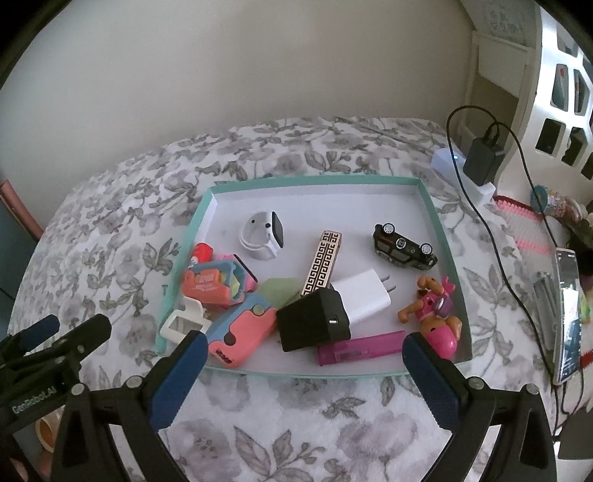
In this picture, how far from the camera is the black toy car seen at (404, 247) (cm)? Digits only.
21.4

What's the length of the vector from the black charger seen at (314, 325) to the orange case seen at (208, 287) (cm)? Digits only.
10.1

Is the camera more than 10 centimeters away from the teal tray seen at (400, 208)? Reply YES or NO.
YES

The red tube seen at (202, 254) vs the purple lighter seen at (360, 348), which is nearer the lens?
purple lighter

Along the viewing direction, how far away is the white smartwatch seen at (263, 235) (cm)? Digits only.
25.0

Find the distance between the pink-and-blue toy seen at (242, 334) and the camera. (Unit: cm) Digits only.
18.7

